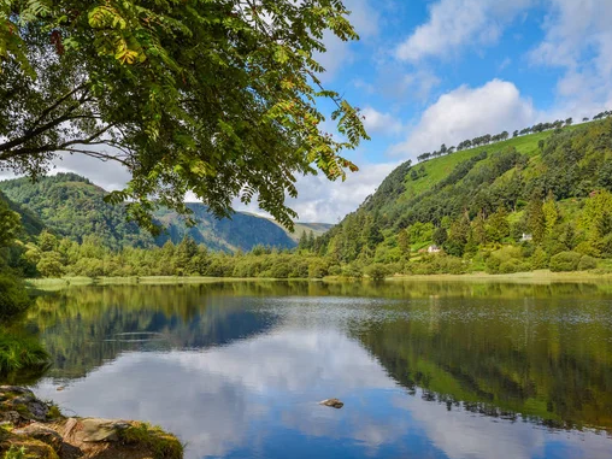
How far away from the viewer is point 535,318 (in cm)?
5649

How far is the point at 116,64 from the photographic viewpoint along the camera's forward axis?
6030mm

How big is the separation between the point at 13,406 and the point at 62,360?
21827 mm

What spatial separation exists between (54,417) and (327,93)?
16.2m

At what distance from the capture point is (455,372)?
31.5 m

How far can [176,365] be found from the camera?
113 ft

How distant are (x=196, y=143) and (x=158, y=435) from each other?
41.8ft

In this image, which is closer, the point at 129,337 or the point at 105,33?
the point at 105,33

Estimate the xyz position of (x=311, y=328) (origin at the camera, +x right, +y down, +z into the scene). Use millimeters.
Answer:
(662, 12156, 55123)

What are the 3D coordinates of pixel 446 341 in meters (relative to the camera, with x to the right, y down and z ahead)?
(13.48, 10.76, 43.16)

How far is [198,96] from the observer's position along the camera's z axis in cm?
786

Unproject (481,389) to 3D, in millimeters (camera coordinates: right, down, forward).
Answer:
(10754, 9831, 27612)

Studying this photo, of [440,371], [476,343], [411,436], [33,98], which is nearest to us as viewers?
[33,98]

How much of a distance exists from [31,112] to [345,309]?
65819mm

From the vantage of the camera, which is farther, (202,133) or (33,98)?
(33,98)

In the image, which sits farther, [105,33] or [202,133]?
[202,133]

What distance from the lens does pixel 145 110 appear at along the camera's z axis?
6.51 metres

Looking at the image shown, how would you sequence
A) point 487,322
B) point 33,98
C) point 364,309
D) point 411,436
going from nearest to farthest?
point 33,98
point 411,436
point 487,322
point 364,309

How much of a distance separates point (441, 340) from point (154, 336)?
2995 cm

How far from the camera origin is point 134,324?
57626 mm

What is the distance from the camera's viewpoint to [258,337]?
48245 mm

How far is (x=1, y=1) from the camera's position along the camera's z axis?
511 centimetres

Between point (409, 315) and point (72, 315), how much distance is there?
48.4 meters
